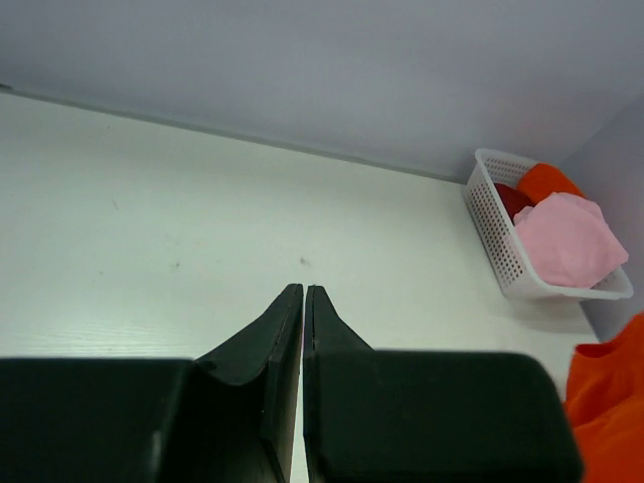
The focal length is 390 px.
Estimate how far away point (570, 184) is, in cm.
84.2
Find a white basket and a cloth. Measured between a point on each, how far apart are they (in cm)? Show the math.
White basket: pixel (497, 166), depth ≈ 86.6 cm
Cloth: pixel (571, 246), depth ≈ 72.3 cm
Offset in the image plane ≈ 19.1 cm
Depth offset = 86.6 − 72.3 = 14.3 cm
Distance = √(offset in the image plane² + depth offset²) = √(19.1² + 14.3²) = 23.9 cm
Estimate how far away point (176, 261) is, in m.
0.554
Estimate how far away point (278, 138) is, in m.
0.782
